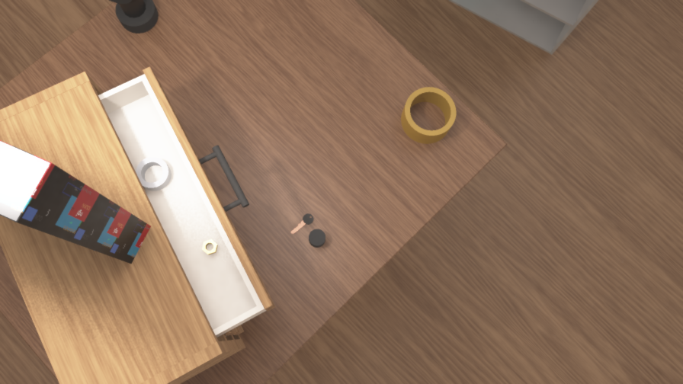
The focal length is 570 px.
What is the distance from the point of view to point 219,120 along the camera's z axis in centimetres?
108.7

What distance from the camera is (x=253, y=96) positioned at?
110.1 cm

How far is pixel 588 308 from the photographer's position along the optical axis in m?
1.93

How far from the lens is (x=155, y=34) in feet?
3.68

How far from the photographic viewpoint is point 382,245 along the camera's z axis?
1045 millimetres

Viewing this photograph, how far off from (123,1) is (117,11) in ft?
0.28

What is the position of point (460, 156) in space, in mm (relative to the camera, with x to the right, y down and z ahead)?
(225, -67, 1091)

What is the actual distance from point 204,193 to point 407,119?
0.42 m

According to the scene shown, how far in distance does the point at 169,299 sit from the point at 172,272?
0.04 meters

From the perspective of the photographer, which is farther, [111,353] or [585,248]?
[585,248]

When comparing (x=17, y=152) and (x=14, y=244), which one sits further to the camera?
(x=14, y=244)

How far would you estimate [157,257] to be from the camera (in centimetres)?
76.8

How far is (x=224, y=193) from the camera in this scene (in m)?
1.05

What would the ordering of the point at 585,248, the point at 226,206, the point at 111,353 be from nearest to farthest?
the point at 111,353
the point at 226,206
the point at 585,248

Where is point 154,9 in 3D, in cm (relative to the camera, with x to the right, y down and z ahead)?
(-35.9, -35.0, 110.1)

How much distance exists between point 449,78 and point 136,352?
164.5 cm

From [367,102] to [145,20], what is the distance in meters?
0.45

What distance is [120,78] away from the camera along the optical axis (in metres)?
1.10

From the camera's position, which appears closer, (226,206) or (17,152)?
(17,152)

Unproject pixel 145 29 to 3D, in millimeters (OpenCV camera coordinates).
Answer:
(-378, -315, 1111)

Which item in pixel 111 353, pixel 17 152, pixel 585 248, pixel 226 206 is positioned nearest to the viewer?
pixel 17 152

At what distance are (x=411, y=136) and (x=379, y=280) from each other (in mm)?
929

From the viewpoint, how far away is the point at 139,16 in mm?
1090
